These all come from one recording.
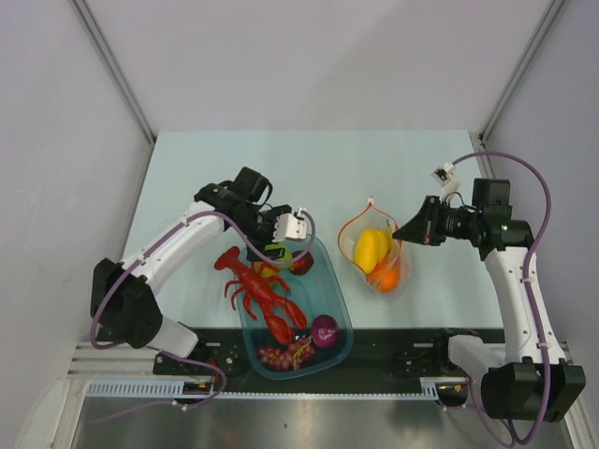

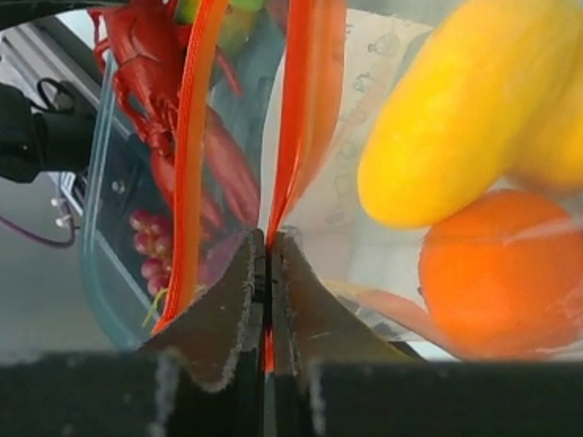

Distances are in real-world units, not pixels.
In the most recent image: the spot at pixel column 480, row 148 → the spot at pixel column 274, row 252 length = 149 mm.
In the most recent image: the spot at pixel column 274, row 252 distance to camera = 131 mm.
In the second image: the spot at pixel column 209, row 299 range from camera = 103 mm.
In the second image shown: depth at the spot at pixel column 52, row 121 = 619 mm.
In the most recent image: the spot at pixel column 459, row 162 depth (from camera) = 254 mm.
